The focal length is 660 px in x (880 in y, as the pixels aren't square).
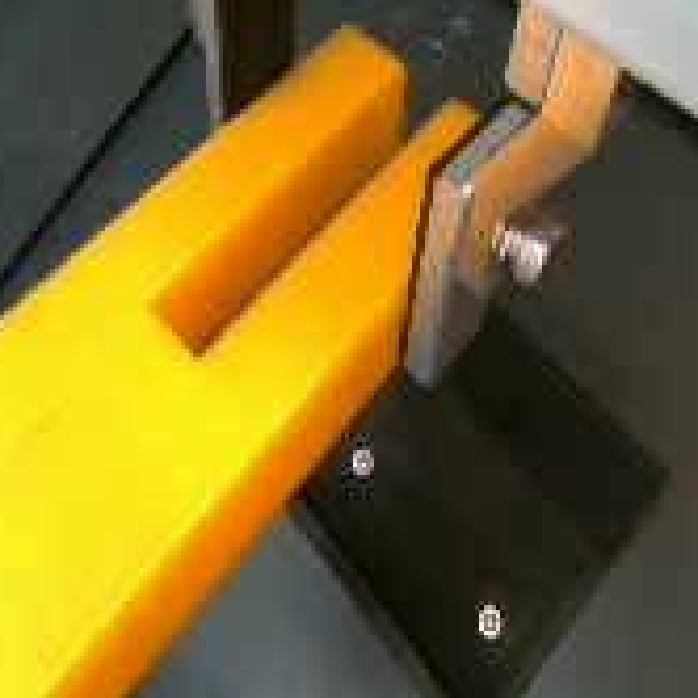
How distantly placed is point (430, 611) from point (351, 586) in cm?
5.5

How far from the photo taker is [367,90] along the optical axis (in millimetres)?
162

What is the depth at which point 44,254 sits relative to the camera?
0.396m

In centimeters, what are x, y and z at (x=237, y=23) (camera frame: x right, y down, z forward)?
(-2.5, -5.4, 14.4)

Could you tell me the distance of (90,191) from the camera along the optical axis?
0.399 meters

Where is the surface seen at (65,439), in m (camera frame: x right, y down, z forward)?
(-0.049, 0.012, 0.109)

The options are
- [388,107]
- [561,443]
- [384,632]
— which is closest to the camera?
[388,107]

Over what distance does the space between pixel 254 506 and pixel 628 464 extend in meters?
0.186

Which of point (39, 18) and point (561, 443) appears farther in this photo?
point (39, 18)

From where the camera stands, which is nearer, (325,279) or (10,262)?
(325,279)

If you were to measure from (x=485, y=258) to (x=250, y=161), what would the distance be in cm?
5.6

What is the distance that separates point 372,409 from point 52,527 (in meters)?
0.222

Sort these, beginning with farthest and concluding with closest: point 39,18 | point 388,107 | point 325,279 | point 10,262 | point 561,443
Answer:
1. point 10,262
2. point 39,18
3. point 561,443
4. point 388,107
5. point 325,279

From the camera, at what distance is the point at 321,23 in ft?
1.278

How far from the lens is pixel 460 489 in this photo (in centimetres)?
29.7

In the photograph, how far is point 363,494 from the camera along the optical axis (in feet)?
1.005

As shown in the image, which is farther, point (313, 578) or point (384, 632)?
point (313, 578)

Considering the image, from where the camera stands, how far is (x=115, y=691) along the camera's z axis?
10.3 cm

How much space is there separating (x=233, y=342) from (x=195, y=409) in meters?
0.013

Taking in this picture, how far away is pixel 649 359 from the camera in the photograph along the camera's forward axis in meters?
0.300

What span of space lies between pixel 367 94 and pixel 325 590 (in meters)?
0.196

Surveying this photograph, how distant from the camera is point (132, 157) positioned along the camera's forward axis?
397 mm

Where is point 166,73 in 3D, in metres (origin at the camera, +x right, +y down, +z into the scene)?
(-0.115, -0.130, 0.407)
